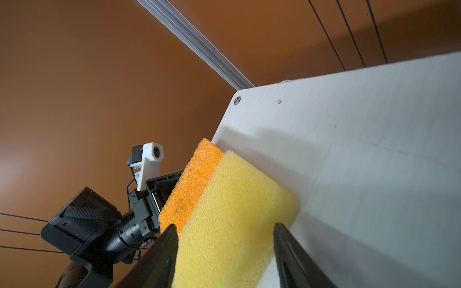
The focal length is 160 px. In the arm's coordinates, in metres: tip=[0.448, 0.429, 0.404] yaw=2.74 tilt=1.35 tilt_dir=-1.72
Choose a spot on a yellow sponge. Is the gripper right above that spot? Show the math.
Yellow sponge: at (226, 245)
Where the gripper would land: (244, 238)
Offset right in the picture ≈ -0.014 m
Offset up in the picture ≈ -0.001 m
Picture right, in the arm's axes = (cos(yaw), sin(yaw)) = (cos(2.74), sin(2.74)) = (-0.920, 0.391)
Picture up, in the arm's axes = (-sin(yaw), cos(yaw)) = (-0.391, -0.920)
Move = offset right × picture right + offset up × picture up = -0.014 × (-0.920, 0.391) + (-0.001) × (-0.391, -0.920) = (0.013, -0.005) m
Target = tip + move = (0.448, 0.429) + (0.013, -0.005) = (0.461, 0.424) m
Length of the move = √(0.013² + (-0.005)²) = 0.014 m
Lined up (within 0.02 m)? 0.014 < 0.02, so yes
